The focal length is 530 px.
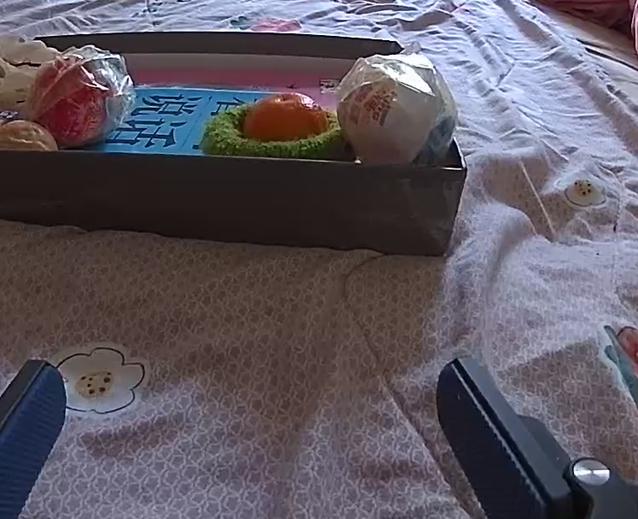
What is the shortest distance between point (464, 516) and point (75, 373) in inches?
4.99

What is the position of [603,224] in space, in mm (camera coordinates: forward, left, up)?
(260, -158, 17)

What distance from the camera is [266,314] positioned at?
0.182m

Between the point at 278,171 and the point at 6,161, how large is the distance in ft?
0.386

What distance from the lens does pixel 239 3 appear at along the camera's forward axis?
0.569 meters

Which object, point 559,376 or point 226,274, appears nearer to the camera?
point 559,376

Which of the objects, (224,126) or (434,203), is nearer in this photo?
(434,203)

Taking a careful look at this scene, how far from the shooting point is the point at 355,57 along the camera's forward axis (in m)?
0.382

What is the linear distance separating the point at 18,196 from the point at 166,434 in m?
0.132

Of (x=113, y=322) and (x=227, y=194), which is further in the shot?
(x=227, y=194)

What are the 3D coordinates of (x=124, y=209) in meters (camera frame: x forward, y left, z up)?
(0.206, 0.080, 0.020)

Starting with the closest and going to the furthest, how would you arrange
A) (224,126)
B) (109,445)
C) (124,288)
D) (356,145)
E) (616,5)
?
(109,445) < (124,288) < (356,145) < (224,126) < (616,5)

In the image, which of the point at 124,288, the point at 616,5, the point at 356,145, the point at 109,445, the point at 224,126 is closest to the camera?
the point at 109,445

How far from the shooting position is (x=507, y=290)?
198 mm

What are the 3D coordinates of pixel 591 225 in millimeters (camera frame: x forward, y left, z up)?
(261, -151, 16)

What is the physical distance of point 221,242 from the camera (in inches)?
8.42

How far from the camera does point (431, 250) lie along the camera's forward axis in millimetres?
217

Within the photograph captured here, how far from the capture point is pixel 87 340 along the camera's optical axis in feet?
0.550

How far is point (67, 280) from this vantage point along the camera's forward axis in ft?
0.607

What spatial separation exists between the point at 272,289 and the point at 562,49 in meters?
0.465

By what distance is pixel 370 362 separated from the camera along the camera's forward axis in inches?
6.65

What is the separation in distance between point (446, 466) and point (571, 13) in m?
0.946

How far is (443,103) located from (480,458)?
0.138 meters
